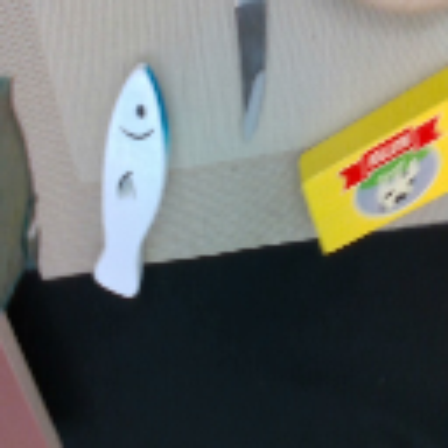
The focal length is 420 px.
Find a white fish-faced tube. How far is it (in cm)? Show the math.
Location: (134, 155)
Edges: (102, 179), (162, 184)
Apparent span = √((162 − 102)² + (184 − 179)²) = 60 px
True span ≈ 3.0 cm
Depth = focal length × true span ÷ apparent span = 420 × 3.0 ÷ 60 = 21.0 cm
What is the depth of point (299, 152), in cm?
22.9
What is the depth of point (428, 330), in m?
0.272
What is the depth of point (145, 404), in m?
0.288
